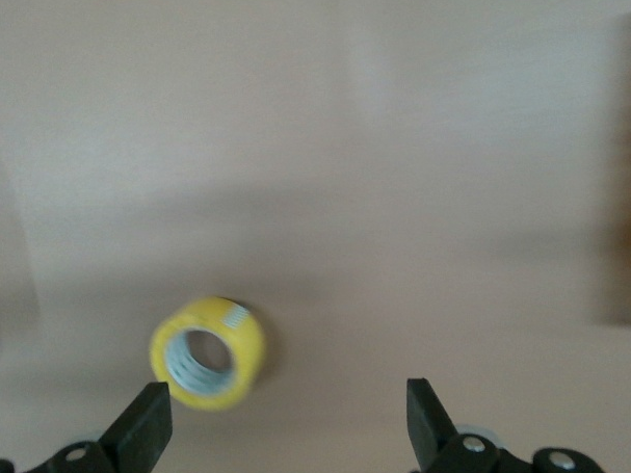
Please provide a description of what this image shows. The image shows a yellow ring-shaped roll resting on a plain, pale surface, with two black gripper fingers visible along the lower edge.
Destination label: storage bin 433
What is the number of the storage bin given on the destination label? Storage bin 433
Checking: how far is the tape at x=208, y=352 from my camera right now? 43cm
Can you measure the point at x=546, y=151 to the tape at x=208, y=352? 38cm
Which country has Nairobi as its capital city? Kenya
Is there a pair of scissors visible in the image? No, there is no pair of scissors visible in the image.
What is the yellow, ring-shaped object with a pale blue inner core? It is a roll of tape.
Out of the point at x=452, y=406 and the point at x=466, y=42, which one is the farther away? The point at x=452, y=406
